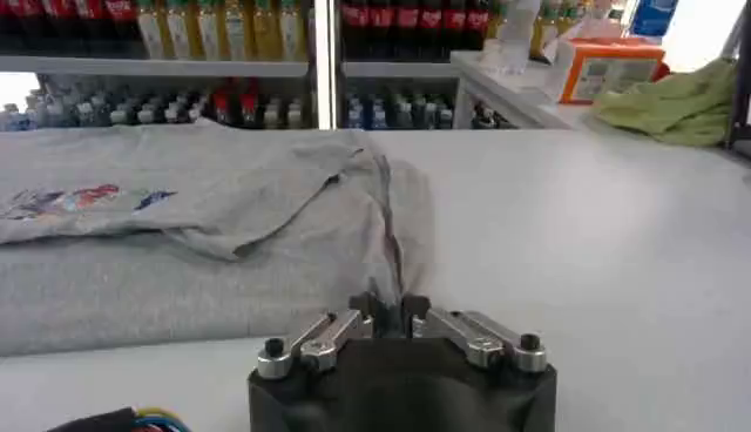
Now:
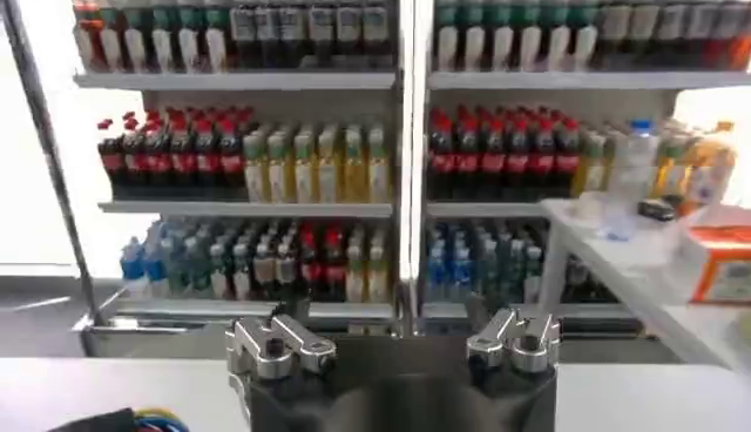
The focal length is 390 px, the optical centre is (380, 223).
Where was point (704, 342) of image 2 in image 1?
[568, 123]
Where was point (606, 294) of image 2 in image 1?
hidden
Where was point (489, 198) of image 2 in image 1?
[404, 58]
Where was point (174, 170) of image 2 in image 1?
[47, 17]
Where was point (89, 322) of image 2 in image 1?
out of view
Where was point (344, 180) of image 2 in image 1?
[254, 35]
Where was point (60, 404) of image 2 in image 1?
out of view
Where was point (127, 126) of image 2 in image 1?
out of view
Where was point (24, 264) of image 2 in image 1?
out of view
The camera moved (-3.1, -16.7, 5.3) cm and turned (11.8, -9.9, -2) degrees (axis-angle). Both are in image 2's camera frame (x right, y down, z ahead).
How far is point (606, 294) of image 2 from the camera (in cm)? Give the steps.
Match in image 1: hidden, so can't triangulate
Estimated depth: about 120.1 cm
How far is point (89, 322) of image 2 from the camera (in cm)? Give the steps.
Match in image 1: out of view, so can't triangulate
Estimated depth: about 118.5 cm
